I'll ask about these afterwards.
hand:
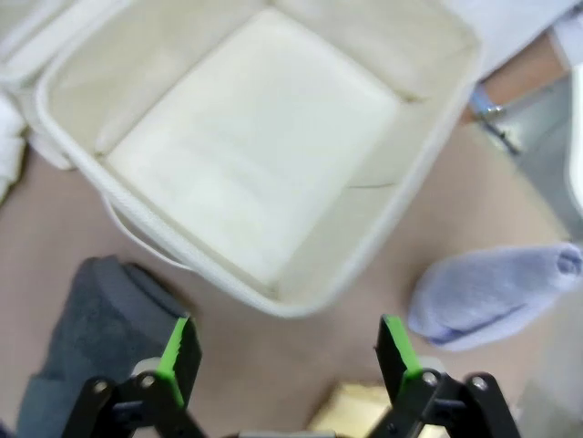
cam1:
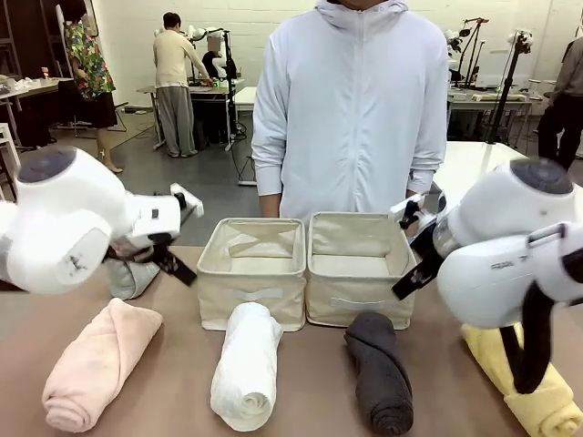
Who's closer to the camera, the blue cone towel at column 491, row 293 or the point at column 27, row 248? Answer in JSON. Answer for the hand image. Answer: {"answer": "blue cone towel at column 491, row 293"}
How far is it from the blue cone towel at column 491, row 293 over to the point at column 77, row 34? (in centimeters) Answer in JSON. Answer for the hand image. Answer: {"answer_cm": 47.4}
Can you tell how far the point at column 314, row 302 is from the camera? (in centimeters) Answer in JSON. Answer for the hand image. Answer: {"answer_cm": 15.8}
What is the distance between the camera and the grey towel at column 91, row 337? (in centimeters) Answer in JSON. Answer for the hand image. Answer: {"answer_cm": 18.1}
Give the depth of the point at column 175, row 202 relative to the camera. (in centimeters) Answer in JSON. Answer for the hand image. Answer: {"answer_cm": 27.7}
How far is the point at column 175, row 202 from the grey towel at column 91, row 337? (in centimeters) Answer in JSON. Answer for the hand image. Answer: {"answer_cm": 13.8}
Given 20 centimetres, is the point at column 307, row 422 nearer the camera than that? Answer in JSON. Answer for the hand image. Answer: {"answer": false}
